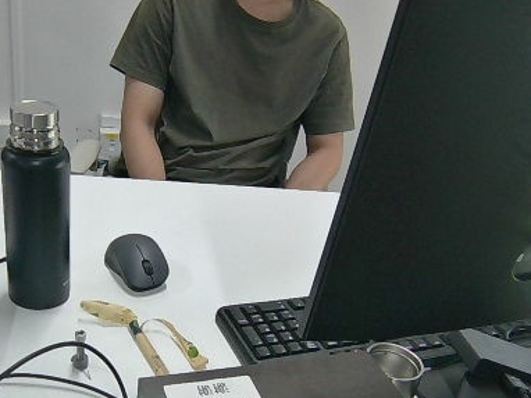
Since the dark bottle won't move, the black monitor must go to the left in the image to meet it.
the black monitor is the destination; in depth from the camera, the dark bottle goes closer
